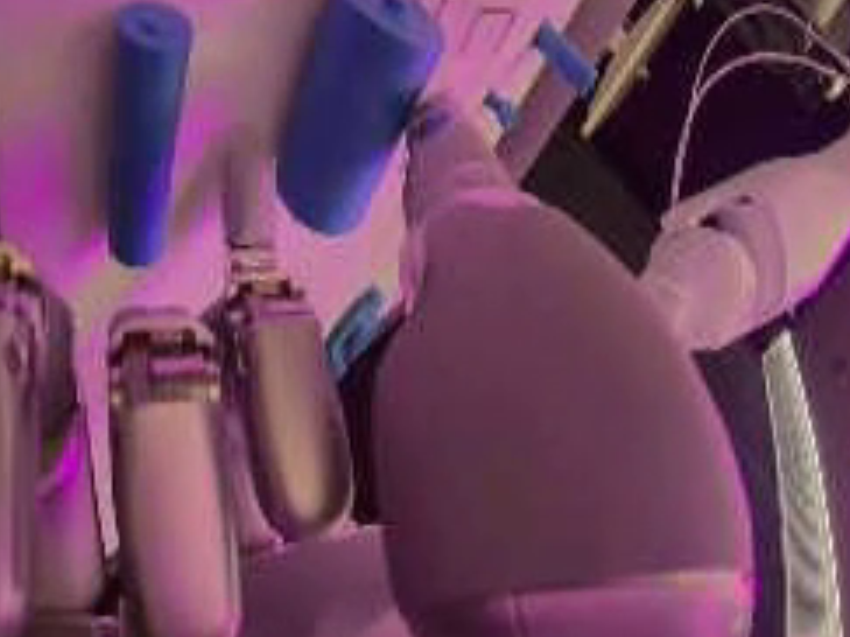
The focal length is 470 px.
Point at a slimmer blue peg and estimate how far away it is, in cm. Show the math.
Pixel: (148, 127)
Edges: (141, 265), (153, 2)
Apparent size = √((153 − 141)² + (265 − 2)²) = 263 px
Physical size ≈ 4.7 cm
Depth = focal length × physical size / apparent size = 470 × 4.7 / 263 = 8.4 cm
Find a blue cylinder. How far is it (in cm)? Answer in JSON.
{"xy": [358, 99], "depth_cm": 12.2}
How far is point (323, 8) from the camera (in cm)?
12.2
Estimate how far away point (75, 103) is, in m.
0.083
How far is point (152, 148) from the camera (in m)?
0.085
